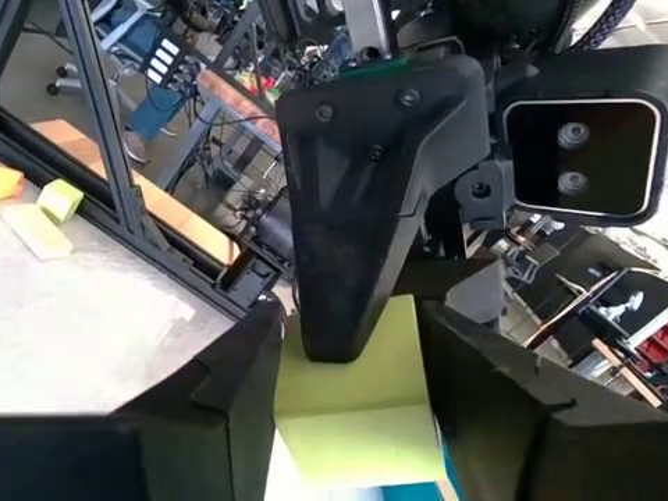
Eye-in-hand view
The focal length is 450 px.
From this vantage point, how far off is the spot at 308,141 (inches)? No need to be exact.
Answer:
5 inches.
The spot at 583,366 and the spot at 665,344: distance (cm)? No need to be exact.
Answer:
52 centimetres.
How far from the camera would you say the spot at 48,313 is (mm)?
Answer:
355 millimetres.
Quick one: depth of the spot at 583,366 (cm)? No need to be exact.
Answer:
337 centimetres.
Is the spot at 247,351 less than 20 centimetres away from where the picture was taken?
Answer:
Yes.
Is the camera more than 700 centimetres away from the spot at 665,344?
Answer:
No.
